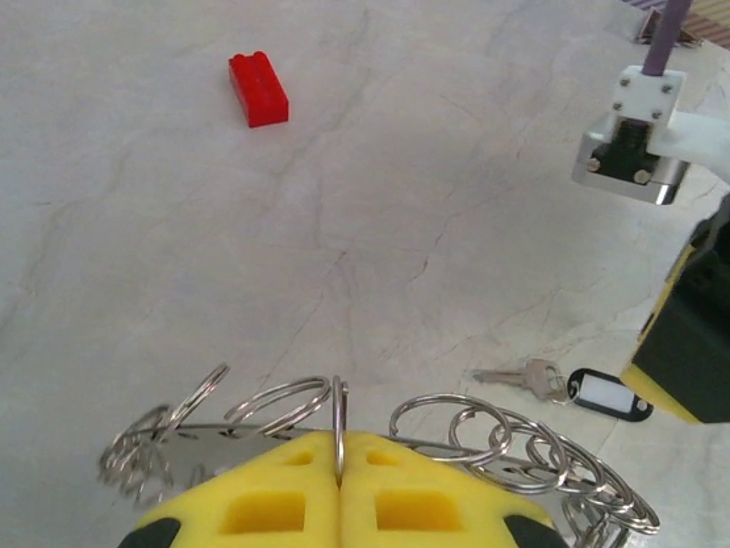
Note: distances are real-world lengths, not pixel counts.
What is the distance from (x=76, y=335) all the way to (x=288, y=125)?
0.709 feet

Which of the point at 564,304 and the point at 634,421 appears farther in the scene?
the point at 564,304

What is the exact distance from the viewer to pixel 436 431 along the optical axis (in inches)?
11.07

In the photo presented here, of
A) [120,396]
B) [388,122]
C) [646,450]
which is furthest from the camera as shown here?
[388,122]

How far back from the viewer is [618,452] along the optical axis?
0.946 ft

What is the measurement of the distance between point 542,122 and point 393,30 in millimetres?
167

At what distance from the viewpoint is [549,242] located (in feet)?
1.20

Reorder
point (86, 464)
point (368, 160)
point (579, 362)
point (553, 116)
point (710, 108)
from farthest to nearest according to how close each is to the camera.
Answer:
point (710, 108) > point (553, 116) > point (368, 160) > point (579, 362) > point (86, 464)

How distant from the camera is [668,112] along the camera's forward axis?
0.618 feet

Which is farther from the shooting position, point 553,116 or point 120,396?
point 553,116

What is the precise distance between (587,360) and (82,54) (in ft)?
1.48

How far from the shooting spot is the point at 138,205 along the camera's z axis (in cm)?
33.6

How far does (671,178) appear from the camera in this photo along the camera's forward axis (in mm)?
205

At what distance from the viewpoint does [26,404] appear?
10.14 inches

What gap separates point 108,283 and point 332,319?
5.38 inches

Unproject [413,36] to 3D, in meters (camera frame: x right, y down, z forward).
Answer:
(0.046, -0.226, 0.487)

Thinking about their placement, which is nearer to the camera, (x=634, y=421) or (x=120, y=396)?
(x=120, y=396)

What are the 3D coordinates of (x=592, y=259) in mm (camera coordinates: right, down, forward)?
(156, -10, 363)

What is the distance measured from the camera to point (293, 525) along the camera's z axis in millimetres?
72

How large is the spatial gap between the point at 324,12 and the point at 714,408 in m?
0.45

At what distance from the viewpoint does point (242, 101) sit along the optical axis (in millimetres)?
390

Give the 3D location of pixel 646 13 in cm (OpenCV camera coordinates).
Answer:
(30.3, -28.1, 56.6)

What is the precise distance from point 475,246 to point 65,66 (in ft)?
1.17
